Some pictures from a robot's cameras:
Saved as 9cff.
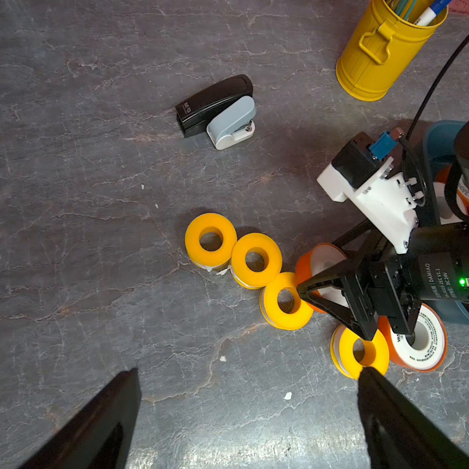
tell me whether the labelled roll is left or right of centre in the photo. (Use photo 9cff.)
Right
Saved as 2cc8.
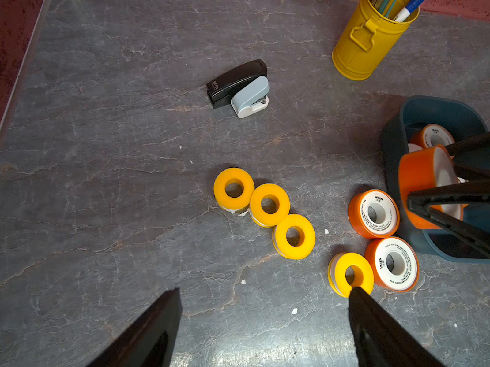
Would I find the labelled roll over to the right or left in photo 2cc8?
Right
